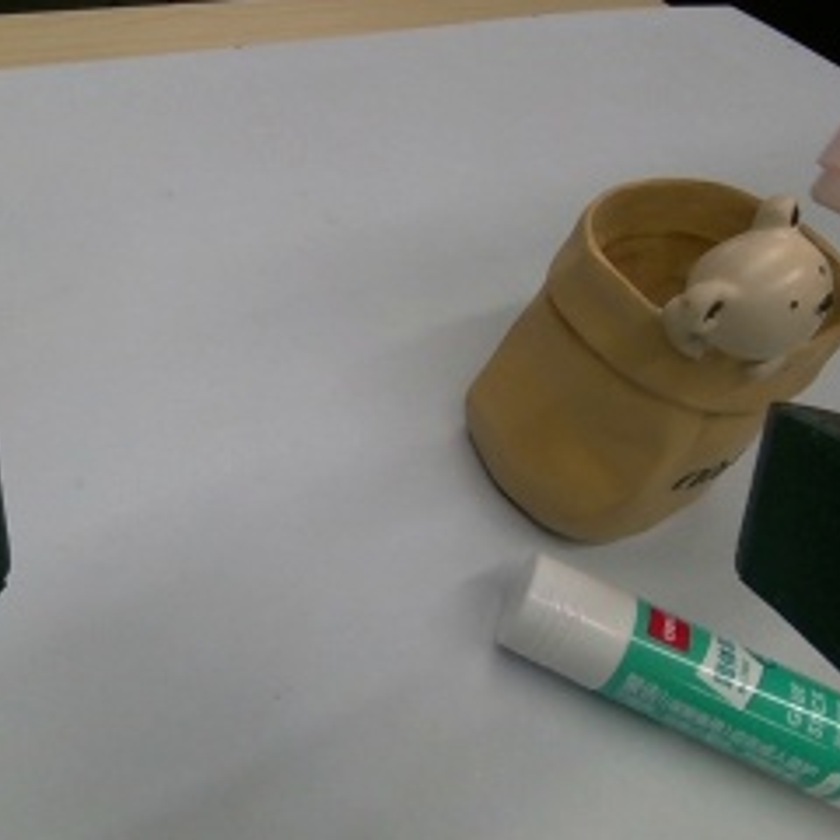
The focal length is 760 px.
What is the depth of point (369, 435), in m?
0.236
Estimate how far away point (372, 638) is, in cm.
19.3
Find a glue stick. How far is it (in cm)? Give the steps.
Position in the image: (645, 656)
Edge pixels: (699, 741), (743, 650)
Size in the image = sqrt((743 - 699)^2 + (741 - 650)^2) = 101 px
Real size ≈ 2.4 cm
Depth = focal length * real size / size in the image = 760 * 2.4 / 101 = 18.1 cm
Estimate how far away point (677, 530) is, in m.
0.231
